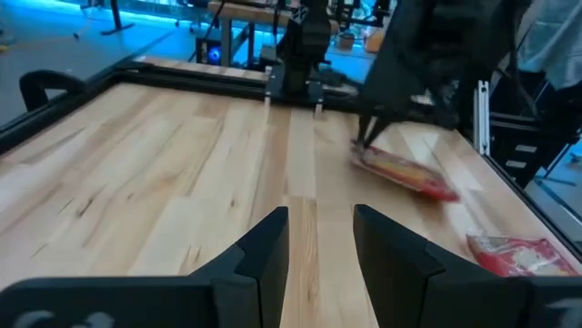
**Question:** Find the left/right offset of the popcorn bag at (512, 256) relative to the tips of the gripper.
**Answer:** 24.3cm to the right

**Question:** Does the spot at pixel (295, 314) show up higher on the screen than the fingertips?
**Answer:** no

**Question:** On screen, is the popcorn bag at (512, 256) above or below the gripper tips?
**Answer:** below

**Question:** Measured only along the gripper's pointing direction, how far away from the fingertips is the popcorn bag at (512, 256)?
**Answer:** 18.7cm

